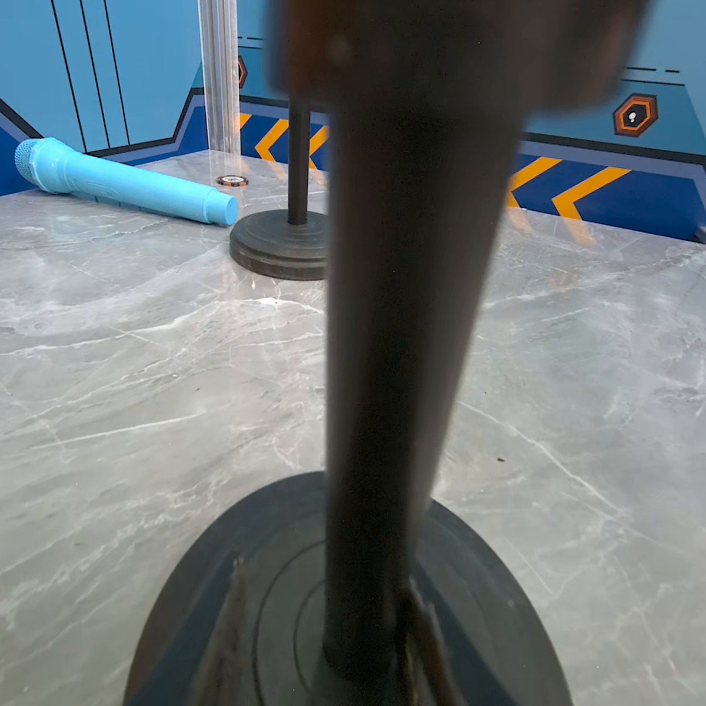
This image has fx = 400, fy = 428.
**Question:** Tell me the sideways distance I'd have to cover to line up with the thin black metal pole @ [292, 172].
**Answer:** 0.023 meters to the left.

**Question:** What is the up/down distance the TCP must travel in the tool frame to align with the thin black metal pole @ [292, 172]?
**Answer:** 0.061 meters up.

**Question:** How far is the thin black metal pole @ [292, 172] from me, looking through this camera?
**Answer:** 0.313 meters.

